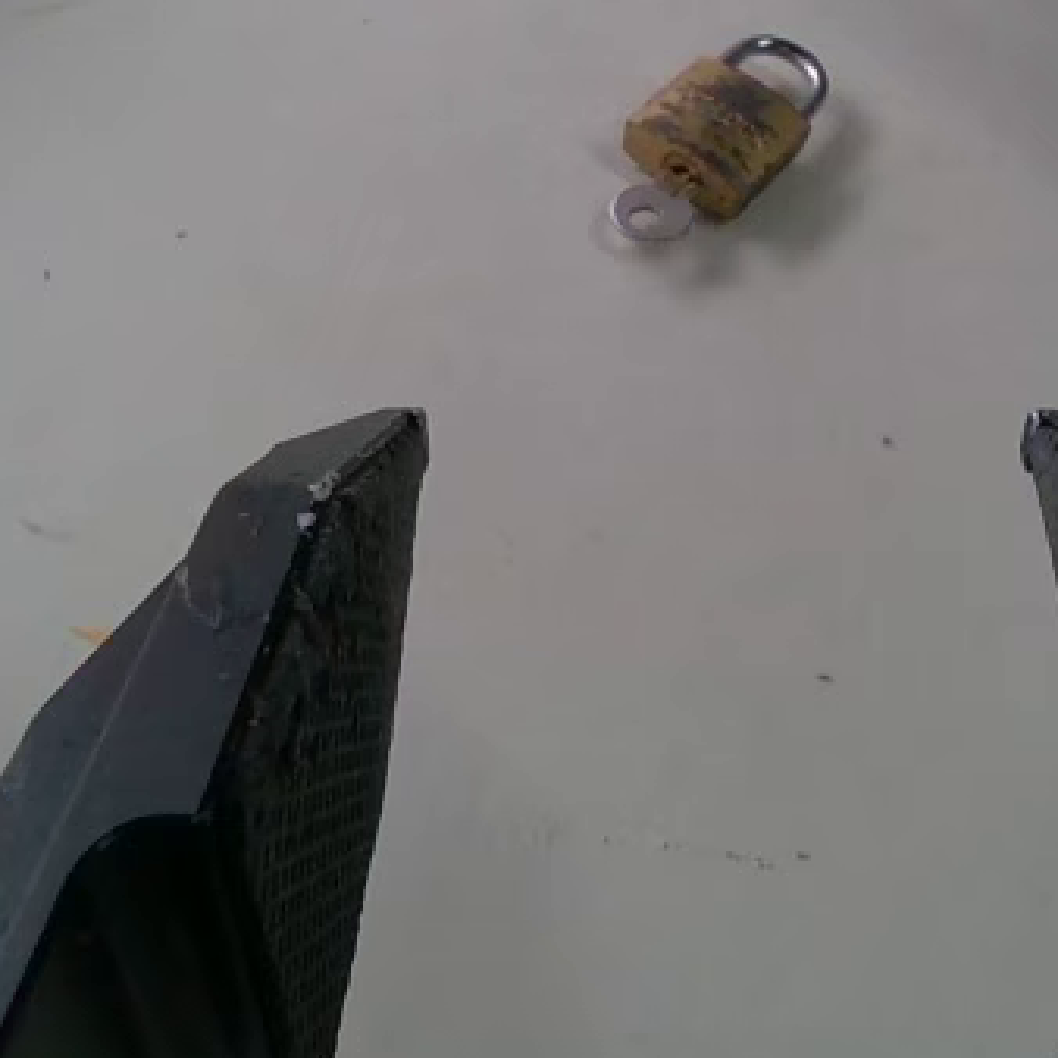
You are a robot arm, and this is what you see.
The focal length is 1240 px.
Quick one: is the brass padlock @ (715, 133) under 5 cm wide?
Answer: Yes.
